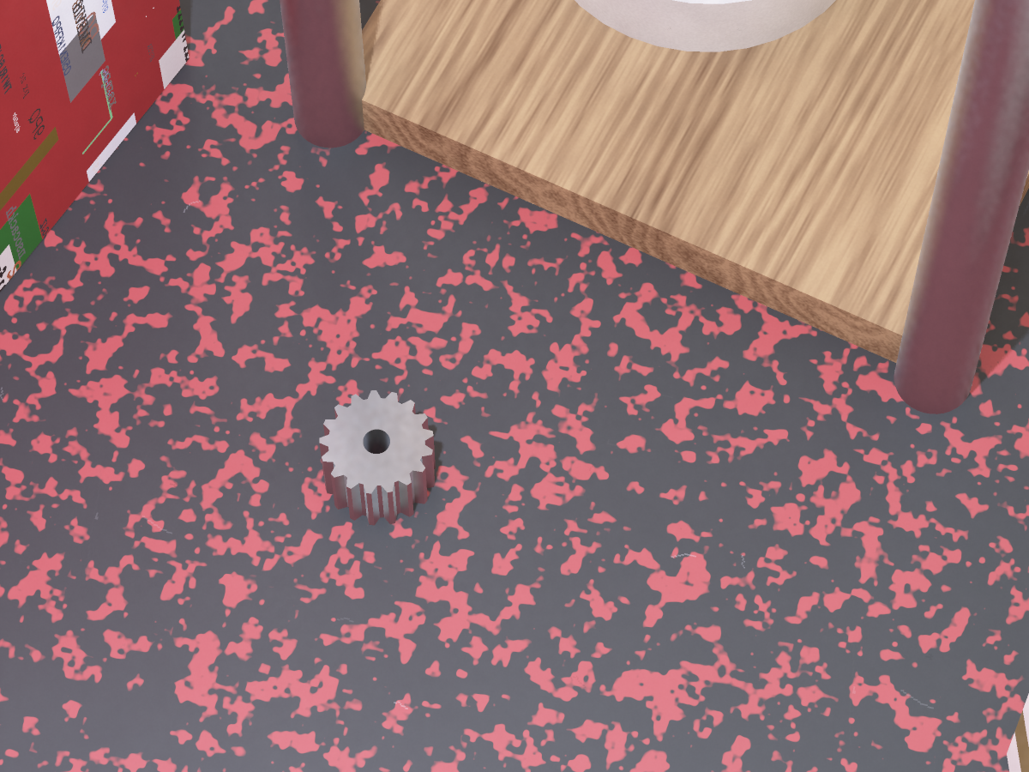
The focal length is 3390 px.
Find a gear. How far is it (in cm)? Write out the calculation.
Position in the image: (377, 457)
Edges: (373, 390), (381, 516)
Size in the image = sqrt((381 - 373)^2 + (516 - 390)^2) = 126 px
Real size ≈ 3.3 cm
Distance from the camera = focal length * real size / size in the image = 3390 * 3.3 / 126 = 88.8 cm
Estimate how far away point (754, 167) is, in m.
0.905
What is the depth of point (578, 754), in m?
0.848
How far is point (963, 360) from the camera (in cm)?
86.4
